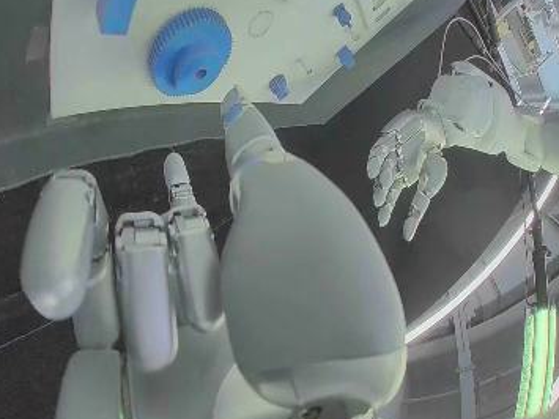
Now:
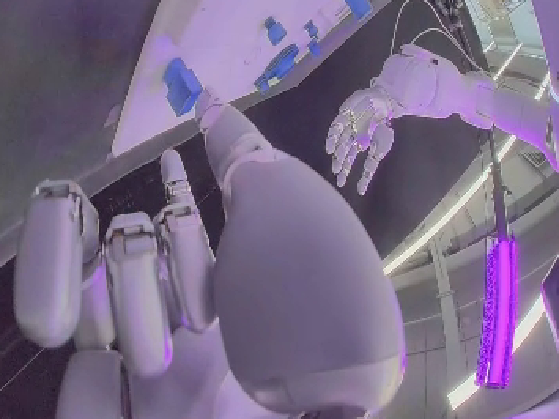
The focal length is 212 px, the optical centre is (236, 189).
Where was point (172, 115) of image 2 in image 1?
[143, 86]
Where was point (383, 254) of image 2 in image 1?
[406, 323]
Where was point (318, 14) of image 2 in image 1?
out of view
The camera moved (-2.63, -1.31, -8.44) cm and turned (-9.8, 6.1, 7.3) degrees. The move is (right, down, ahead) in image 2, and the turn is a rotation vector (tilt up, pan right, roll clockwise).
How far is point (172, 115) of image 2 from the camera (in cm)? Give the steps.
Match in image 1: (143, 86)
Lens distortion: too large to triangulate
Depth: about 20.6 cm
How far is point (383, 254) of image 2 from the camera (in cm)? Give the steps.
Match in image 1: (406, 323)
Lens distortion: too large to triangulate
Depth: about 109.0 cm
